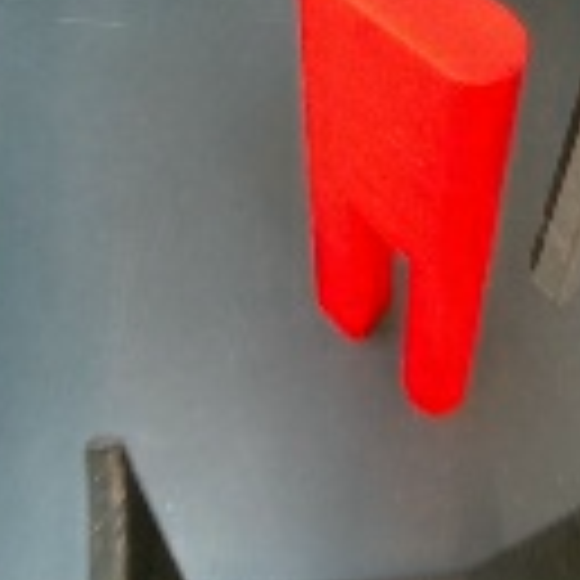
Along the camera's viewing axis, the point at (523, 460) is 20 cm out.
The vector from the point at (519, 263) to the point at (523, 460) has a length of 5 cm.
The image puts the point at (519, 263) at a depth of 23 cm.
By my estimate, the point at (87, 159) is 26 cm from the camera.
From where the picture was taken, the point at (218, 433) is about 21 cm away.
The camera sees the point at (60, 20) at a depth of 30 cm.
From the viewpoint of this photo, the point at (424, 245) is 16 cm away.
